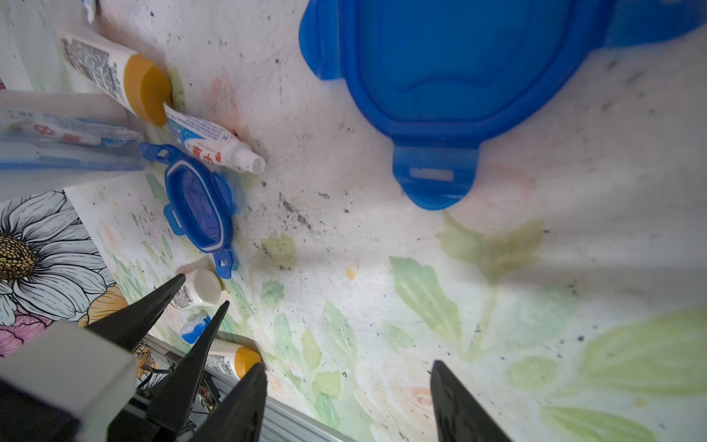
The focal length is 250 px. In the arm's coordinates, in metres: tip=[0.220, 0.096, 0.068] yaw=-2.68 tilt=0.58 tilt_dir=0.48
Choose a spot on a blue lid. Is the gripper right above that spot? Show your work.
Blue lid: pixel (200, 209)
Going straight down, the gripper lands at: (406, 284)
Offset right in the picture ≈ -0.195 m
Offset up in the picture ≈ 0.002 m
Picture right, in the arm's axes = (cos(yaw), sin(yaw)) = (cos(-2.68), sin(-2.68)) = (-0.895, -0.445)
Picture up, in the arm's axes = (-sin(yaw), cos(yaw)) = (0.445, -0.895)
Move = offset right × picture right + offset up × picture up = -0.195 × (-0.895, -0.445) + 0.002 × (0.445, -0.895) = (0.175, 0.085) m
Target = tip + move = (0.220, 0.096) + (0.175, 0.085) = (0.395, 0.181) m
Length of the move = √(0.175² + 0.085²) = 0.195 m
Lined up (within 0.02 m)? 0.195 ≥ 0.02, so no
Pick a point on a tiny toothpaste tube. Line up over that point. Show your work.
Tiny toothpaste tube: pixel (210, 141)
Going straight down, the gripper lands at: (406, 284)
Offset right in the picture ≈ -0.141 m
Offset up in the picture ≈ 0.062 m
Picture right, in the arm's axes = (cos(yaw), sin(yaw)) = (cos(-2.68), sin(-2.68)) = (-0.895, -0.445)
Picture up, in the arm's axes = (-sin(yaw), cos(yaw)) = (0.445, -0.895)
Move = offset right × picture right + offset up × picture up = -0.141 × (-0.895, -0.445) + 0.062 × (0.445, -0.895) = (0.154, 0.007) m
Target = tip + move = (0.220, 0.096) + (0.154, 0.007) = (0.374, 0.103) m
Length of the move = √(0.154² + 0.007²) = 0.154 m
Already lined up (within 0.02 m)? 0.154 ≥ 0.02, so no
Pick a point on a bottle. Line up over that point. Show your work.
Bottle: pixel (129, 77)
Going straight down, the gripper lands at: (406, 284)
Offset right in the picture ≈ -0.211 m
Offset up in the picture ≈ 0.099 m
Picture right, in the arm's axes = (cos(yaw), sin(yaw)) = (cos(-2.68), sin(-2.68)) = (-0.895, -0.445)
Picture up, in the arm's axes = (-sin(yaw), cos(yaw)) = (0.445, -0.895)
Move = offset right × picture right + offset up × picture up = -0.211 × (-0.895, -0.445) + 0.099 × (0.445, -0.895) = (0.233, 0.005) m
Target = tip + move = (0.220, 0.096) + (0.233, 0.005) = (0.453, 0.101) m
Length of the move = √(0.233² + 0.005²) = 0.233 m
Already lined up (within 0.02 m)? 0.233 ≥ 0.02, so no
